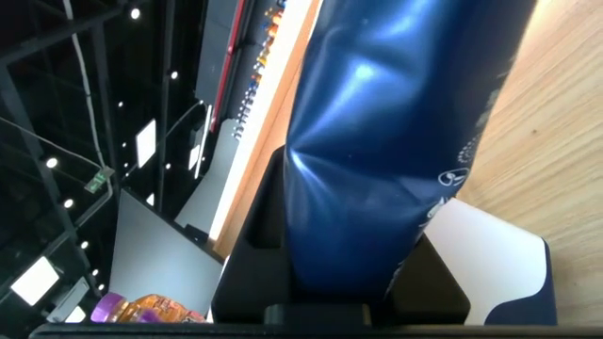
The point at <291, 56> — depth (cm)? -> ~29.0 cm
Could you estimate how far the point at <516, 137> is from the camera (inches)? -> ~7.8 in
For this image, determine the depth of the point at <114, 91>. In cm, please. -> ~357.4 cm
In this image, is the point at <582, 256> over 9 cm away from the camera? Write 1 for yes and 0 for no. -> 1
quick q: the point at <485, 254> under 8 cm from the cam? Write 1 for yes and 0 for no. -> 0
